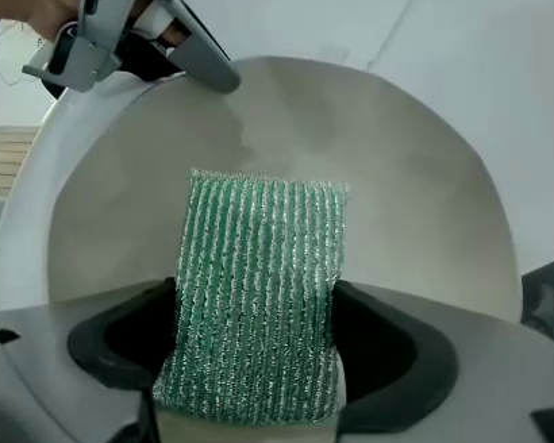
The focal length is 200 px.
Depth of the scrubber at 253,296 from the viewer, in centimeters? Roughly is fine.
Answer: About 8 centimeters
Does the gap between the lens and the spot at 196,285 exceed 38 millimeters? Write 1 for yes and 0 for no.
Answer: 1
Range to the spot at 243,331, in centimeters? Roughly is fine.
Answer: About 8 centimeters
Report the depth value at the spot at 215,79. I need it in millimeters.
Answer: About 139 millimeters
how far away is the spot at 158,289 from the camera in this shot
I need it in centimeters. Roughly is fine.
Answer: About 7 centimeters
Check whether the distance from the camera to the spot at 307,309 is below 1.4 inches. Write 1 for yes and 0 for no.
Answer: 0
